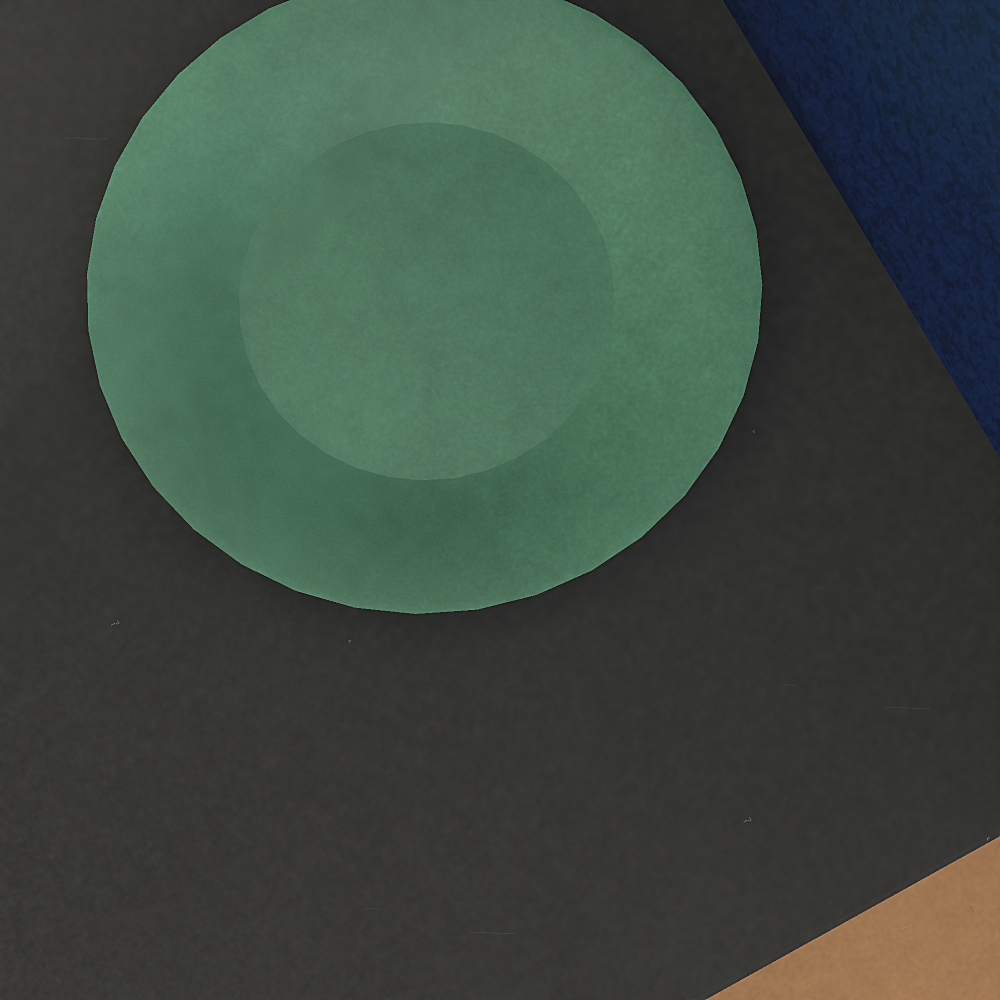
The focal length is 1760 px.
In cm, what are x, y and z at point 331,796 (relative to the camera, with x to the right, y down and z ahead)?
(-5.5, 9.7, 57.4)

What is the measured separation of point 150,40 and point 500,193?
0.140 meters

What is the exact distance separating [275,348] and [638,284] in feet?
0.416

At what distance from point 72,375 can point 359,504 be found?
0.365 feet

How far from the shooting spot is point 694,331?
1.947 ft

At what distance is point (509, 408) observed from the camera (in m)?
0.598

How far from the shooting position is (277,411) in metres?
0.598

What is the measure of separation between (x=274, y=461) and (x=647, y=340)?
0.133 m

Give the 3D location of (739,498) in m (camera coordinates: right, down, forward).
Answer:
(0.081, -0.001, 0.596)

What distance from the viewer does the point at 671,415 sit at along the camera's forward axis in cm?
58.6

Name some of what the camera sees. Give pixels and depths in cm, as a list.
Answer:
- plate (424,297): 60.7 cm

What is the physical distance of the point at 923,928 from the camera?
116.0 cm

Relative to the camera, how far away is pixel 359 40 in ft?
2.018

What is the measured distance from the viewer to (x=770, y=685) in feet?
1.911

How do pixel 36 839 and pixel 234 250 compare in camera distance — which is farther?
pixel 234 250

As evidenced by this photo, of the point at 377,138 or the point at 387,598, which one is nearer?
the point at 387,598

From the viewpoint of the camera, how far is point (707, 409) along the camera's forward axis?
1.910 feet
